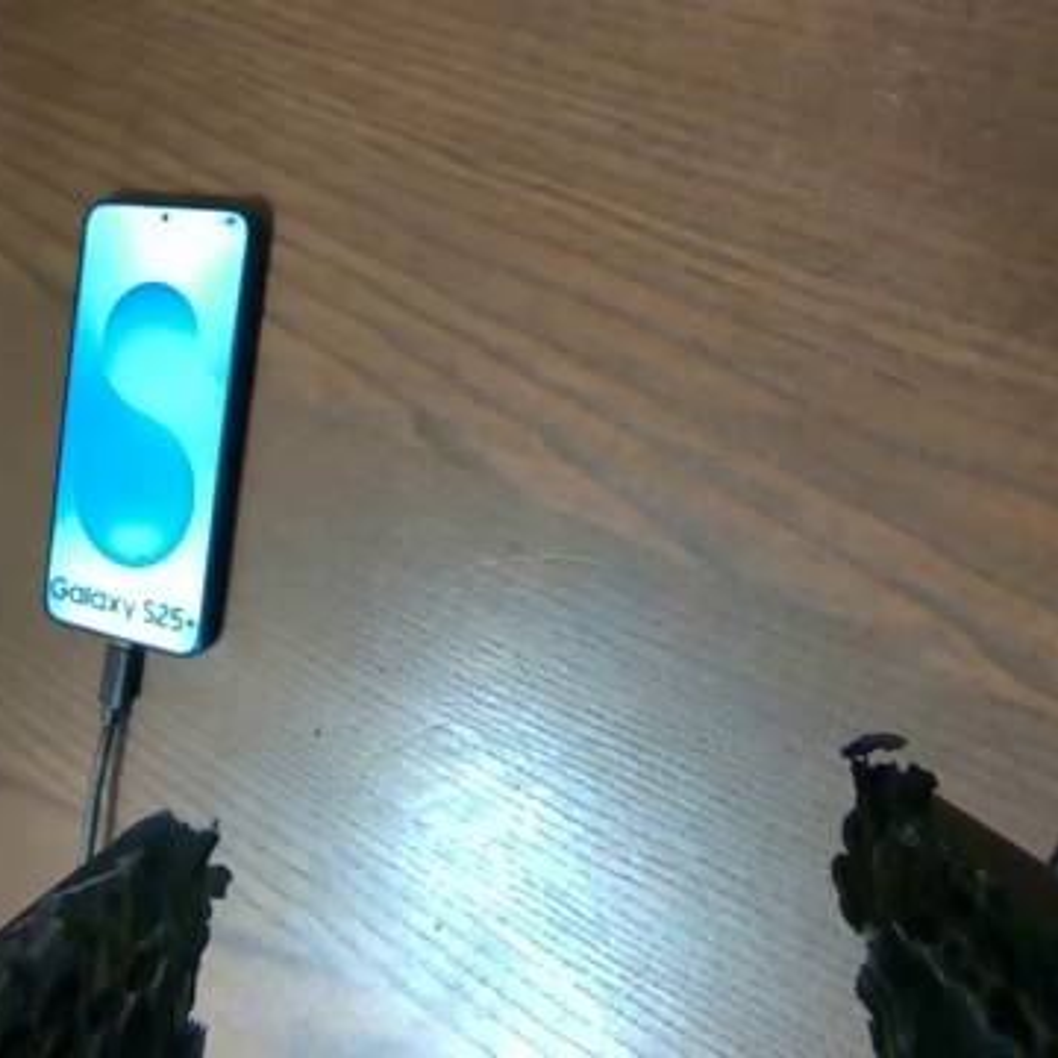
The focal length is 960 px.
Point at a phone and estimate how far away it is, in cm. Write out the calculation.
Pixel: (174, 251)
Endpoints: (126, 638), (181, 198)
Apparent size = √((181 − 126)² + (638 − 198)²) = 443 px
Real size ≈ 15.7 cm
Depth = focal length × real size / apparent size = 960 × 15.7 / 443 = 34.0 cm
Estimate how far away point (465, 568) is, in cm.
30.7
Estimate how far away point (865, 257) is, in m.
0.263
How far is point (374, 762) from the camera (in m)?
0.322
